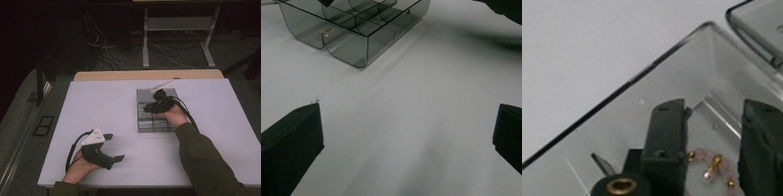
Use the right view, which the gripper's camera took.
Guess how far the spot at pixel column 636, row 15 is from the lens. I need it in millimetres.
197 millimetres
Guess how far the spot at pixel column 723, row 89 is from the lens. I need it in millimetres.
158 millimetres
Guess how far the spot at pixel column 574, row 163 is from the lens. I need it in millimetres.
131 millimetres
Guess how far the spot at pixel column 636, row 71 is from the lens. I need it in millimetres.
180 millimetres
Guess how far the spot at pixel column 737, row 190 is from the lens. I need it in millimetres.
139 millimetres
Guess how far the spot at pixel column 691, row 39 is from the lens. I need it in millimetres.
125 millimetres
